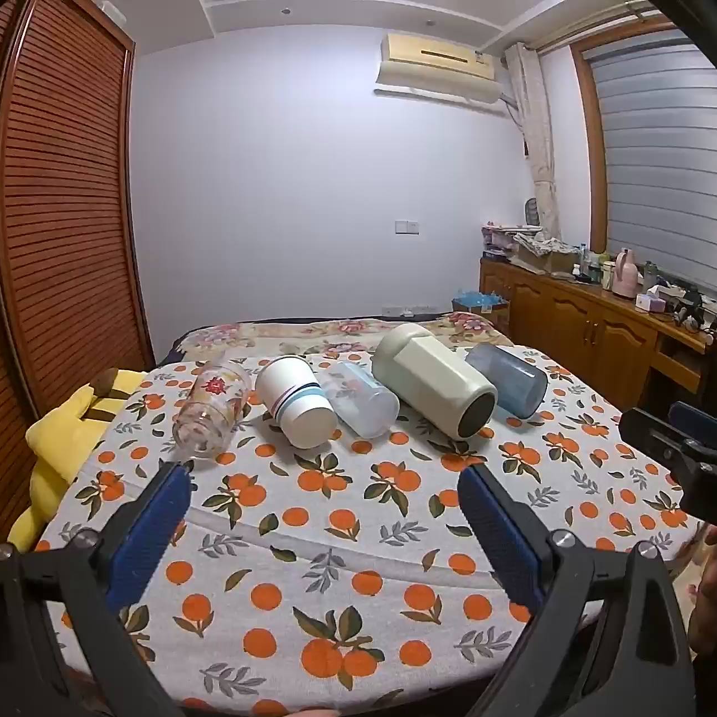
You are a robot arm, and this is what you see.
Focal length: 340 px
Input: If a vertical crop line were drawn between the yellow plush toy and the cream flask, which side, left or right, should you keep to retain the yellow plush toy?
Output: Left.
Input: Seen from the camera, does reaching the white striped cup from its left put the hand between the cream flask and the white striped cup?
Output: No.
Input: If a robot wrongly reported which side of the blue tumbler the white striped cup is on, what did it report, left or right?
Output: Right.
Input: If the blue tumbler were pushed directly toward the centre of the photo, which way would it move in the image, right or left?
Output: Left.
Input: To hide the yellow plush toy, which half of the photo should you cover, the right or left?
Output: Left.
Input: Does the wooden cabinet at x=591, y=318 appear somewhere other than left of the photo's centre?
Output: Yes.
